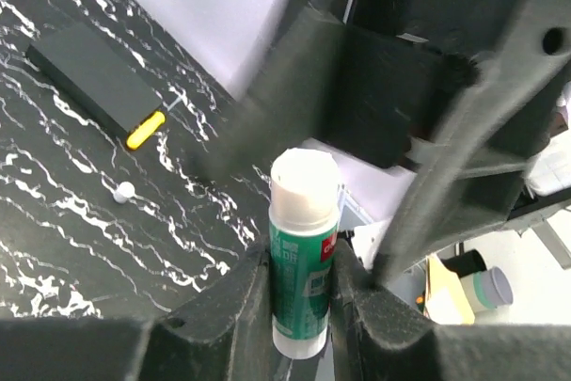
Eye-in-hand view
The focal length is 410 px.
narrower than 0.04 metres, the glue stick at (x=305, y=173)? Yes
